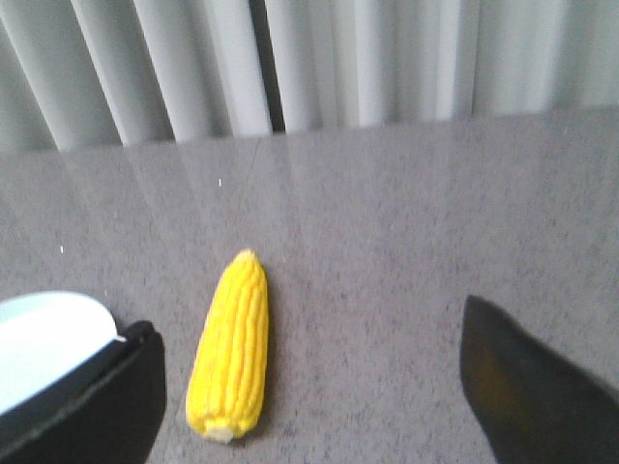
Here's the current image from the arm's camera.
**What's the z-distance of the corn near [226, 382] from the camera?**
31.6 centimetres

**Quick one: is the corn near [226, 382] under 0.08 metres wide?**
Yes

